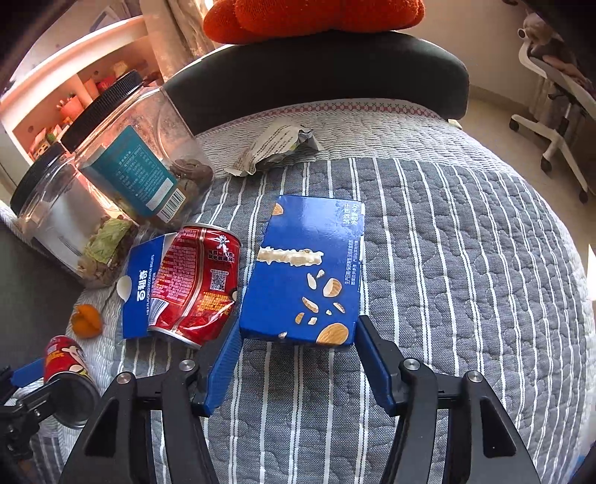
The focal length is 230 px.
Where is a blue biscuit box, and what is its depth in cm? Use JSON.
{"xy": [301, 276], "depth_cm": 11.4}
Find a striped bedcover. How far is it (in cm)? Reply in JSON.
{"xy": [465, 260], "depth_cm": 14.4}
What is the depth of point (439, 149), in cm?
19.4
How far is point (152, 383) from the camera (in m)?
0.07
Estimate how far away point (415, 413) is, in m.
0.05
